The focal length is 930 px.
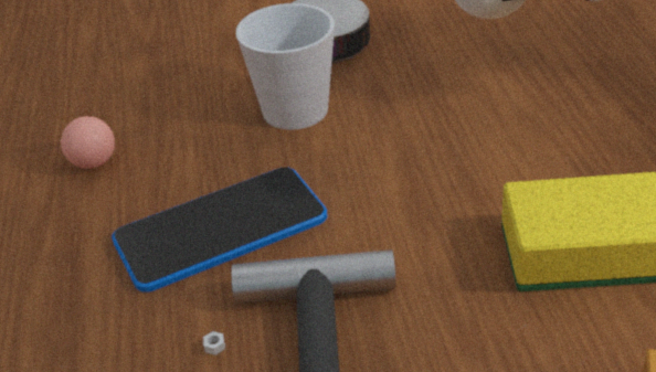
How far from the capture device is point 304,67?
755mm

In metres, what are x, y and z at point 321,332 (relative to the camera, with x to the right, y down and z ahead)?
(-0.004, 0.092, 0.584)

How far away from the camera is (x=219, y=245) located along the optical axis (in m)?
0.68

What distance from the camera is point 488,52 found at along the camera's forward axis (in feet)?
2.87

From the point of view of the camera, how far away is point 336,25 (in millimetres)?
865

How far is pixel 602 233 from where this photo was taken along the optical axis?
24.03 inches

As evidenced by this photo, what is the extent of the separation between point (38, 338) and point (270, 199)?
0.20 metres

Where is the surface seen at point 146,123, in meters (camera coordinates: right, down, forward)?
(-0.161, -0.056, 0.827)

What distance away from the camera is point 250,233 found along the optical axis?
0.69 meters

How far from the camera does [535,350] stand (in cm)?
59.1

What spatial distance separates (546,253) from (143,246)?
289mm

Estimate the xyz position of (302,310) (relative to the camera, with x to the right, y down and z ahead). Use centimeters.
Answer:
(-1.7, 8.1, 60.4)

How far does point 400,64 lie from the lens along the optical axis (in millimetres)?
869

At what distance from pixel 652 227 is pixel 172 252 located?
0.33 meters

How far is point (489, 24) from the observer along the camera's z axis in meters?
0.91

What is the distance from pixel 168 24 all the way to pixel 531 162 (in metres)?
0.42

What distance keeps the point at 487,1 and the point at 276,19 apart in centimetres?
19.2
